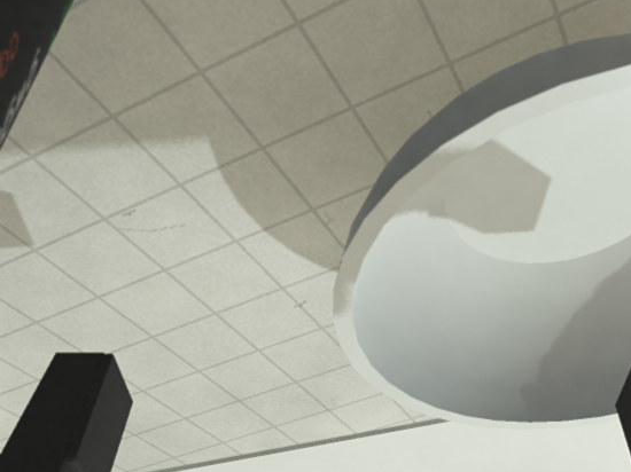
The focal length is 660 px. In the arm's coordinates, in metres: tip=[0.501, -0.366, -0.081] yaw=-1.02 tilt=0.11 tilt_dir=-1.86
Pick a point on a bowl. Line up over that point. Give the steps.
Bowl: at (552, 236)
Spot straight below the gripper: (372, 369)
Error right in the image ≈ 0.038 m
Error up in the image ≈ 0.003 m
Image right, in the arm's axes = (cos(yaw), sin(yaw)) = (cos(-1.02), sin(-1.02)) = (0.523, -0.852)
Image up, in the arm's axes = (-sin(yaw), cos(yaw)) = (0.852, 0.523)
Move = error right × image right + error up × image up = 0.038 × (0.523, -0.852) + 0.003 × (0.852, 0.523) = (0.022, -0.031) m
New position = tip + move = (0.501, -0.366) + (0.022, -0.031) = (0.523, -0.397) m
Length of the move = √(0.022² + (-0.031)²) = 0.038 m
Lined up before moving (within 0.02 m)? 0.038 ≥ 0.02, so no
